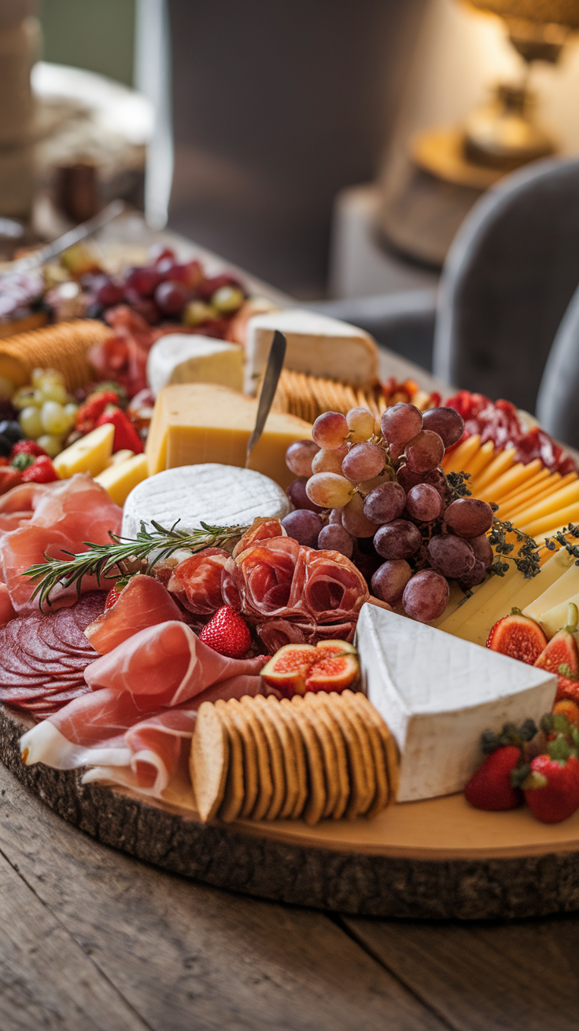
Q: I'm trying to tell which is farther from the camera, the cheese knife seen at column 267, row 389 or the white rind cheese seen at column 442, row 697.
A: cheese knife
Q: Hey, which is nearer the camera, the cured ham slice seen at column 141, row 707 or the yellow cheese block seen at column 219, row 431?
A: cured ham slice
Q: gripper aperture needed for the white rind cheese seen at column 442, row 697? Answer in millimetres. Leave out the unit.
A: 93
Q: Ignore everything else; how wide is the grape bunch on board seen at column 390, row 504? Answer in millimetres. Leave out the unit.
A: 108
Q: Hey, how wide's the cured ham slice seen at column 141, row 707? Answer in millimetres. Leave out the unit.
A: 75
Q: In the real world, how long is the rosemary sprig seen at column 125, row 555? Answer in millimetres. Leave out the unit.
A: 137
